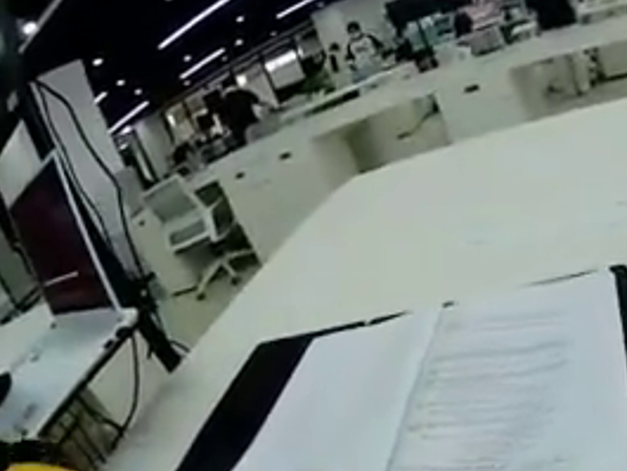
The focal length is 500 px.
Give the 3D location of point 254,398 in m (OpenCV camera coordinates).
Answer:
(-0.078, 0.188, 0.571)

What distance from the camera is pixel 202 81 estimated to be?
20.724 ft

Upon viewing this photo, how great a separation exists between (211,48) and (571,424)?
657.8 cm

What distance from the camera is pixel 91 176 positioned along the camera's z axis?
4565 mm

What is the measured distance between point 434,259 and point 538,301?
22.7 centimetres

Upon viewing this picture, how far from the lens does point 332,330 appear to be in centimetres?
62.2

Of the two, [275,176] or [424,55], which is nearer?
[275,176]

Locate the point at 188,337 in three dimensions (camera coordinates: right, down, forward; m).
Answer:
(-0.810, 0.603, 3.035)

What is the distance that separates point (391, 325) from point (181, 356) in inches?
19.16

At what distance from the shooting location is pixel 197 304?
3513 millimetres

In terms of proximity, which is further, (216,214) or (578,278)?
(216,214)

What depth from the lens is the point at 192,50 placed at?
240.77 inches

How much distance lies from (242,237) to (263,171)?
2.599 ft

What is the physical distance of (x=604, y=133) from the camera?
0.793m

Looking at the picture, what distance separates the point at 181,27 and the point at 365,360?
6.146 m

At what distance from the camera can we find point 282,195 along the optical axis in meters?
2.972

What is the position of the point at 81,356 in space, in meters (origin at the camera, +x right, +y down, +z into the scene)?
(-0.341, 0.155, 0.644)

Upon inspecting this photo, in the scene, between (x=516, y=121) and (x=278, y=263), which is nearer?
(x=278, y=263)

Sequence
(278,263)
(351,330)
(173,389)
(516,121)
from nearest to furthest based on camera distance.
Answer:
(351,330) < (173,389) < (278,263) < (516,121)

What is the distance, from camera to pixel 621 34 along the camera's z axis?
1992 millimetres

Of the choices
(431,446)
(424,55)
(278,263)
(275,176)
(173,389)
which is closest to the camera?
(431,446)

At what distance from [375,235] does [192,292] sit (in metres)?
3.090

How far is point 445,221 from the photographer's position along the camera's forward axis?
0.760 meters
